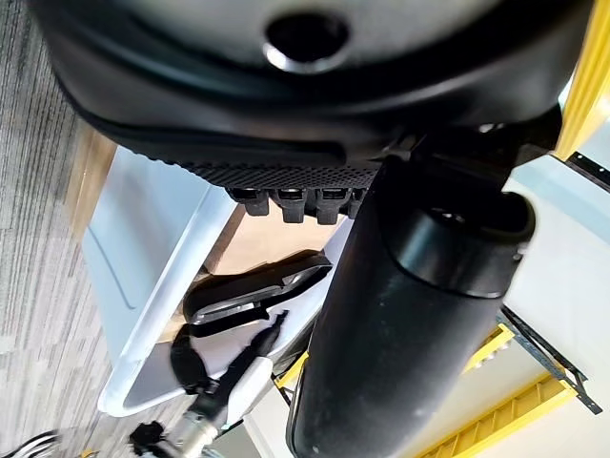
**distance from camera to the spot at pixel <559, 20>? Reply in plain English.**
The distance between the lens and the spot at pixel <559, 20> is 0.042 m.

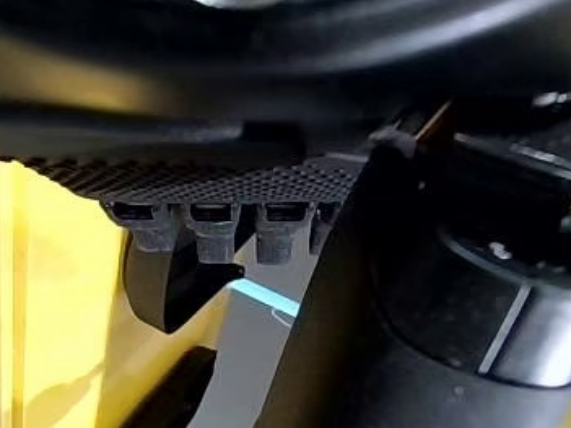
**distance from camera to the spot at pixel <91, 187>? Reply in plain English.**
The distance between the lens and the spot at pixel <91, 187> is 0.091 m.

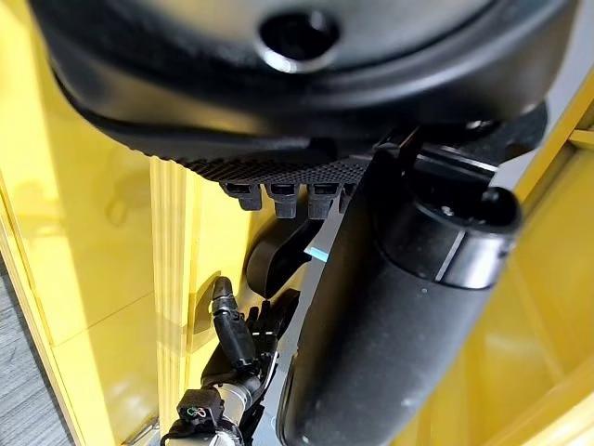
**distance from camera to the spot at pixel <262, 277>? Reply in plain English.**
The distance between the lens and the spot at pixel <262, 277> is 0.448 m.

